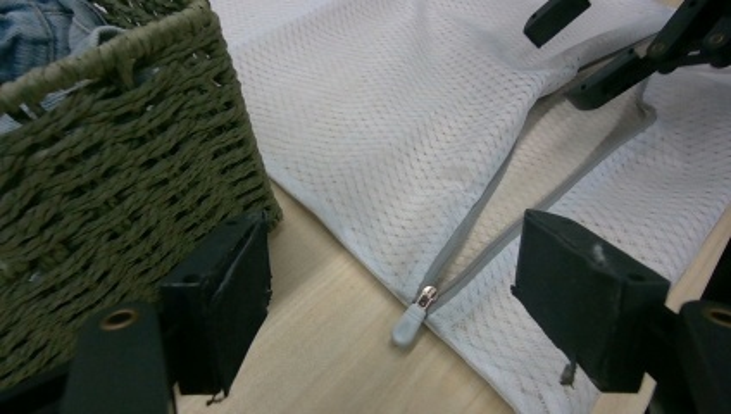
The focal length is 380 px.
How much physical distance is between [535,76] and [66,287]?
288 millimetres

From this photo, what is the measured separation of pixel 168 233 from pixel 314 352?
82 mm

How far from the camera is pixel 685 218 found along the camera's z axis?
0.691ft

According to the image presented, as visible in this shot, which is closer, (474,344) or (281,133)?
(474,344)

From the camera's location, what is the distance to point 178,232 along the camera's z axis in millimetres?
154

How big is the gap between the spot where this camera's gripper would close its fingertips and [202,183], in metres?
0.085

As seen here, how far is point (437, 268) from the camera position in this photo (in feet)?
0.633

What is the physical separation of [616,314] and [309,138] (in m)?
0.205

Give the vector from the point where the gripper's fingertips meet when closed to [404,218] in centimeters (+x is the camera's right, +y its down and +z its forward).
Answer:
(1.2, -0.1, 9.8)

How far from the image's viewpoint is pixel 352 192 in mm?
218

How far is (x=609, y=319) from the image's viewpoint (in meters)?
0.068

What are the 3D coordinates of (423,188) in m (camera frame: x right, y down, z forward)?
(0.034, -0.011, 0.221)

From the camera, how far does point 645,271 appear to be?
0.224ft

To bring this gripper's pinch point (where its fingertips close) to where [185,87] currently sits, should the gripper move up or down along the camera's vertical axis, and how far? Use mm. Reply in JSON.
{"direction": "up", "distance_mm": 46}

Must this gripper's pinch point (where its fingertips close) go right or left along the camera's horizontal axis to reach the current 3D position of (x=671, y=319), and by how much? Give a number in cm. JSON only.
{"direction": "right", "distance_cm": 4.3}

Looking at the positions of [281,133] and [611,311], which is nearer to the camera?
[611,311]

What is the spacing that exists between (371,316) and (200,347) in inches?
4.82

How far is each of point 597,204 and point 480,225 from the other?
72 millimetres

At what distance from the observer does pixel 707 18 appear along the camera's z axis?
7.61 inches

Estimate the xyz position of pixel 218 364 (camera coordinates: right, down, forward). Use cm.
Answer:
(-2.7, 2.8, 6.7)

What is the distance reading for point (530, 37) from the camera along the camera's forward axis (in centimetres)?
27.2

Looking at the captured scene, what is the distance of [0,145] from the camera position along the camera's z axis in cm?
9.3

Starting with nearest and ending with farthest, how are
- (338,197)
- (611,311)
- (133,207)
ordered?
(611,311), (133,207), (338,197)

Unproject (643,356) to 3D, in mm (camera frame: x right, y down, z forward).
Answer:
(51, 27, 68)

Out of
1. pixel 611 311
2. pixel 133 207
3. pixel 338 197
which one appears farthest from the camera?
pixel 338 197

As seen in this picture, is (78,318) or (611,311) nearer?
(611,311)

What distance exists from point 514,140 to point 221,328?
0.733 feet
